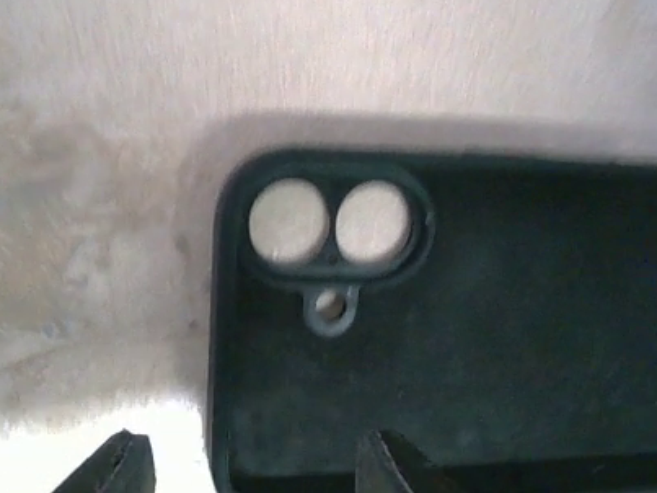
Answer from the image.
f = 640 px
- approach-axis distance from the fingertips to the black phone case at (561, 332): 4.7 centimetres.
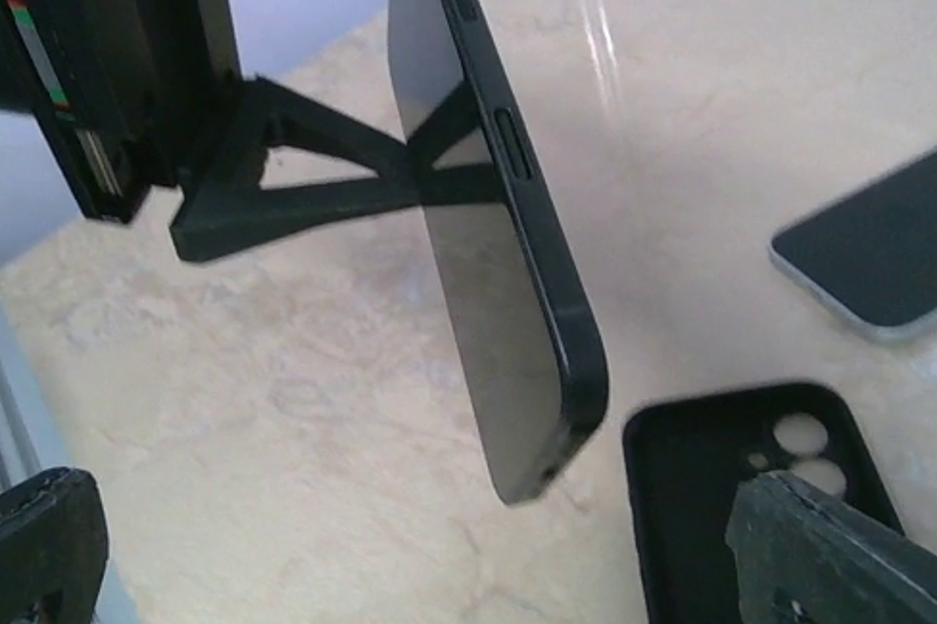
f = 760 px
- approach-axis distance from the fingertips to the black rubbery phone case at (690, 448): 14.1 centimetres.
